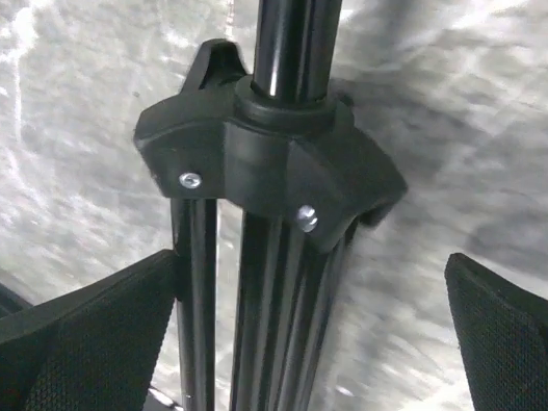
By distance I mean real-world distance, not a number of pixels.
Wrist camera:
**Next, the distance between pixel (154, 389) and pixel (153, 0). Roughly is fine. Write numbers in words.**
Two hundred ninety-nine millimetres.

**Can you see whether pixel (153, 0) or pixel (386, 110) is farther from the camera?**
Pixel (153, 0).

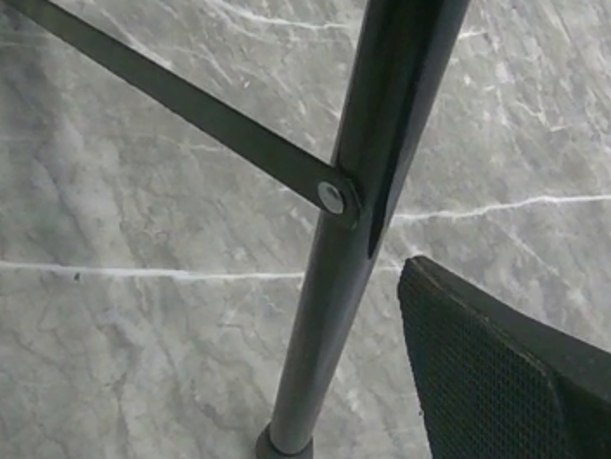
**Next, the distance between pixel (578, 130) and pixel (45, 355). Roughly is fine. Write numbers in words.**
Two hundred forty-nine millimetres.

